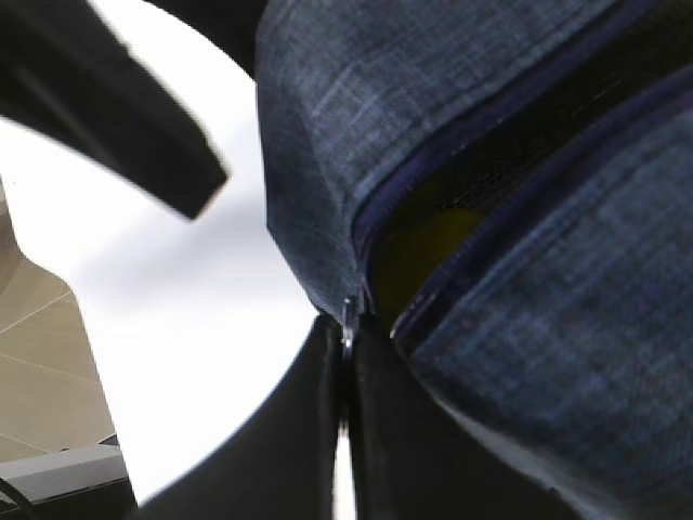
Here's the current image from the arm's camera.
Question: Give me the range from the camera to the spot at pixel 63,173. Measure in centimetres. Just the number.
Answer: 36

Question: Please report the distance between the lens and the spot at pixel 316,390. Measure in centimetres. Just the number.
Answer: 9

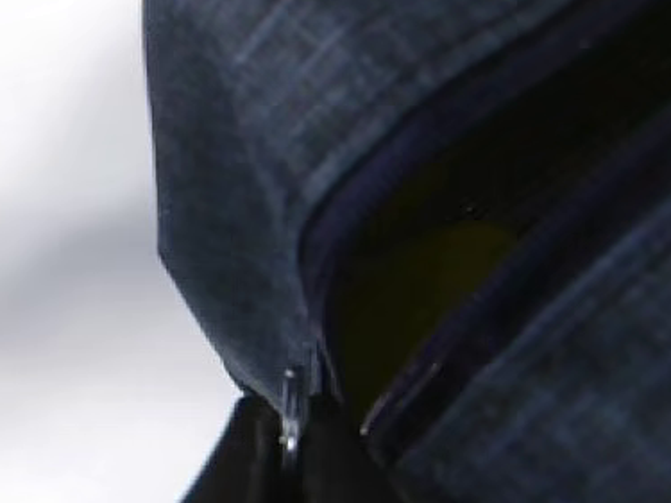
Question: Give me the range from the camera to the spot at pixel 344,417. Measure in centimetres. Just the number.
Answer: 11

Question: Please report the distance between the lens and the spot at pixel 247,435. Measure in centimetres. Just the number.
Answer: 10

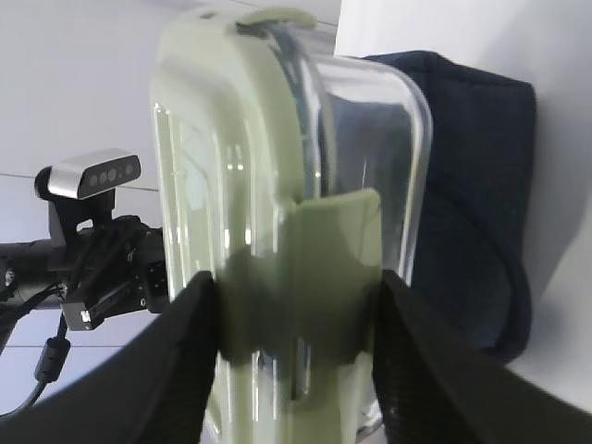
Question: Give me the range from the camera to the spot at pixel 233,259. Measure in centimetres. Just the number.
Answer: 10

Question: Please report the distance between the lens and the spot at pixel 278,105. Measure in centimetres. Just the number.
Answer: 8

